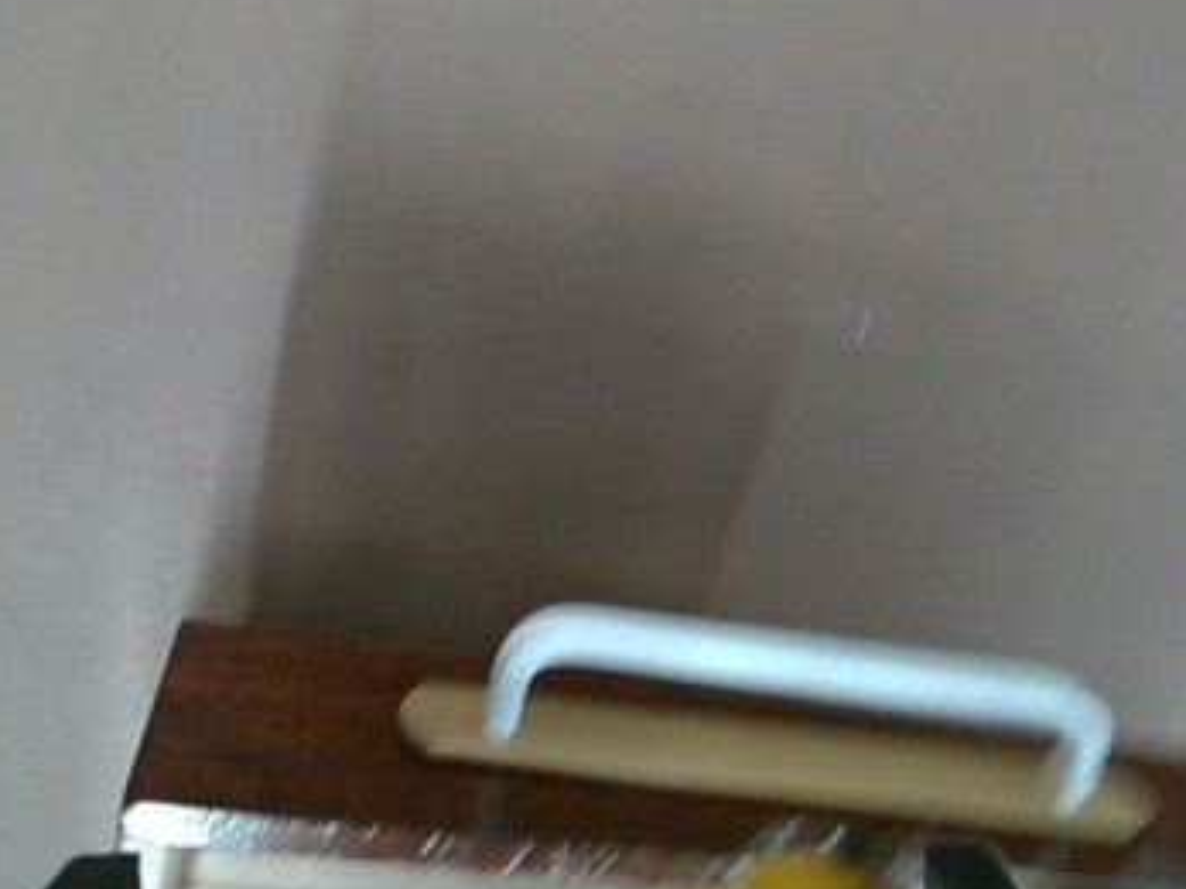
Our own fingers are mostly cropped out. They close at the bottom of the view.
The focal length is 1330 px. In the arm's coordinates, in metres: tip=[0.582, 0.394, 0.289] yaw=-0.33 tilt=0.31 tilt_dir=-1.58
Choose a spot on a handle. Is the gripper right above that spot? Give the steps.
Handle: pixel (873, 675)
Going straight down, the gripper lands at: (492, 221)
Error right in the image ≈ 0.092 m
Error up in the image ≈ -0.088 m
Image right, in the arm's axes = (cos(yaw), sin(yaw)) = (cos(-0.33), sin(-0.33)) = (0.946, -0.324)
Image up, in the arm's axes = (-sin(yaw), cos(yaw)) = (0.324, 0.946)
Move = error right × image right + error up × image up = 0.092 × (0.946, -0.324) + (-0.088) × (0.324, 0.946) = (0.059, -0.113) m
Goal = tip + move = (0.582, 0.394) + (0.059, -0.113) = (0.641, 0.281) m
Distance to move = √(0.059² + (-0.113)²) = 0.127 m
Lined up (within 0.02 m)? 0.127 ≥ 0.02, so no
